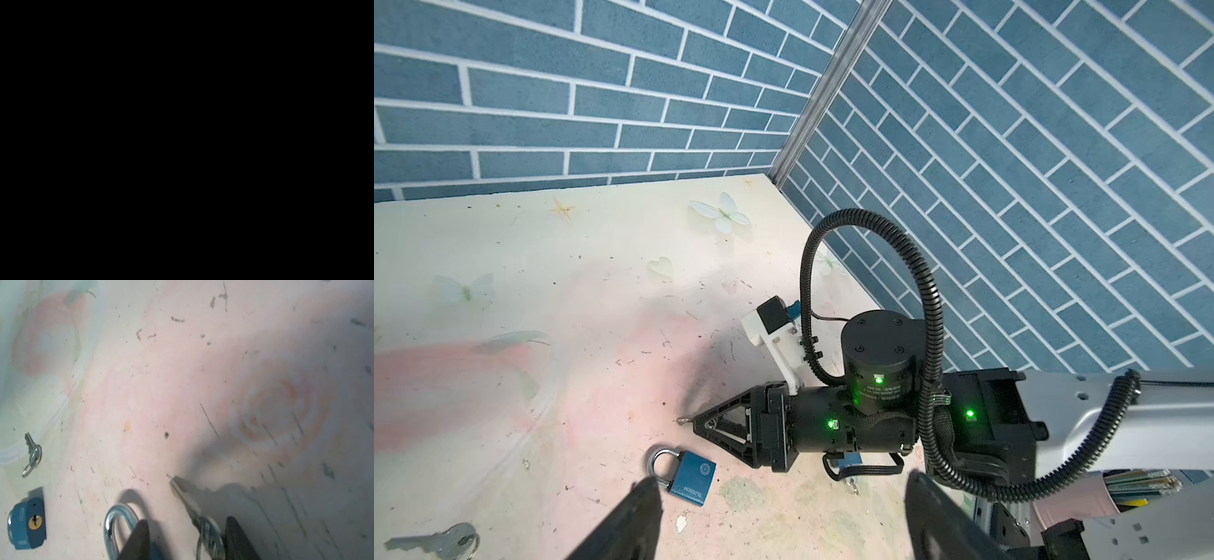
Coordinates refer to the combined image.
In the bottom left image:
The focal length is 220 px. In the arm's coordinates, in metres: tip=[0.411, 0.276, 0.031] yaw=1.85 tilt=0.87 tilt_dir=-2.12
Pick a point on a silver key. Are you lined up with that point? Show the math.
Silver key: pixel (185, 498)
Spot straight below the gripper: (201, 520)
Error right in the image: about -0.010 m
Error up in the image: about 0.008 m
Image right, in the arm's axes = (cos(yaw), sin(yaw)) = (cos(1.85), sin(1.85)) = (-0.276, 0.961)
Image up, in the arm's axes = (-sin(yaw), cos(yaw)) = (-0.961, -0.276)
Move = error right * image right + error up * image up = -0.010 * (-0.276, 0.961) + 0.008 * (-0.961, -0.276) = (-0.005, -0.012) m
Target = tip + move = (0.411, 0.276) + (-0.005, -0.012) = (0.406, 0.264) m
Distance to move = sqrt((-0.005)^2 + (-0.012)^2) = 0.013 m
Lined up (within 0.02 m)? 0.013 < 0.02, so yes
